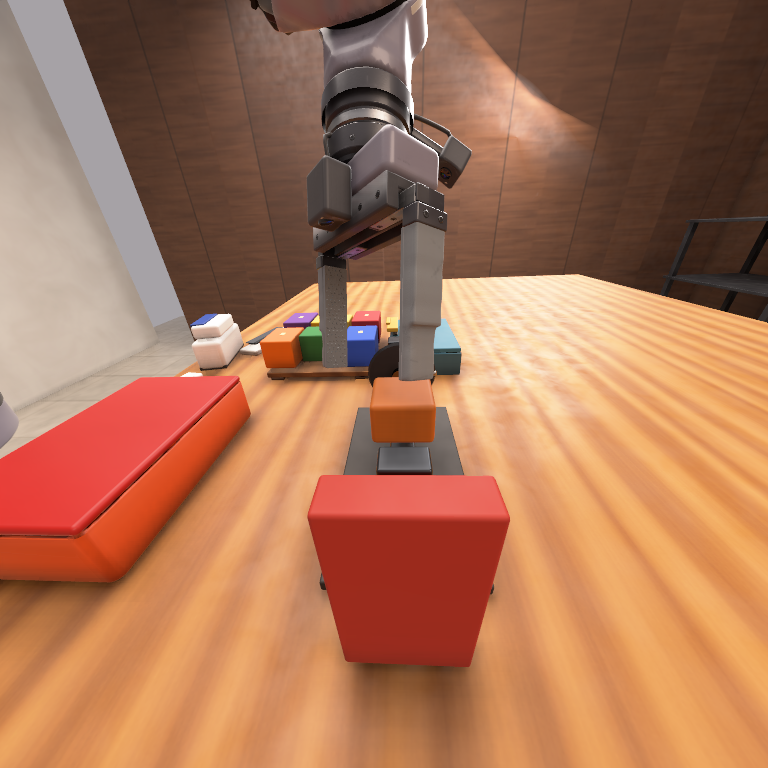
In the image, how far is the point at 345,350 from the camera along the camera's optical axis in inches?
11.45

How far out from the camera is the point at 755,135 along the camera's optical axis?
1893 mm

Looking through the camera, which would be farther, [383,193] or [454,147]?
[454,147]

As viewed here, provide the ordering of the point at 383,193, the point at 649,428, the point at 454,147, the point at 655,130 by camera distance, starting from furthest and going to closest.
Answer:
the point at 655,130 > the point at 649,428 > the point at 454,147 > the point at 383,193

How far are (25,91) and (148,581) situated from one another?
12.041ft

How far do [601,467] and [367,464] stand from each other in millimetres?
240

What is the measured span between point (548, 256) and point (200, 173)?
2792 millimetres

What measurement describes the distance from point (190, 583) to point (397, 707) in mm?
162

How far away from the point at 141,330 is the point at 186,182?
153.1 centimetres

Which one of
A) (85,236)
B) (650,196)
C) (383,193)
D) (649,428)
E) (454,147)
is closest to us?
(383,193)

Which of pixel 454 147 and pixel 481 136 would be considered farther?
pixel 481 136

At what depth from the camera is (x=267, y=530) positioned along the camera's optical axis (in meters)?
0.24

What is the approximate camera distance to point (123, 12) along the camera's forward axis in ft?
5.73

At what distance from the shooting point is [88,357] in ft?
7.72

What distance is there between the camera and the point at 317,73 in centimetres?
184.0

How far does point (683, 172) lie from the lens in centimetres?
200.3

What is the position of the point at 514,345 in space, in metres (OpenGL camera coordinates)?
(0.271, 0.080, -0.584)

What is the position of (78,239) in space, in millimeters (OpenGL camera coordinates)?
(-2488, 1177, -2292)

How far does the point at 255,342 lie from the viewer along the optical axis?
2.005ft

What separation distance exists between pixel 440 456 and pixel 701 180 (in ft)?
10.51

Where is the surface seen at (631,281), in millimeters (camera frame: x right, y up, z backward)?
(2078, 860, -2363)

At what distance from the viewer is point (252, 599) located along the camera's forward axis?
0.644 feet

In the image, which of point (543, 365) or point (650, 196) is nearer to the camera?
point (543, 365)
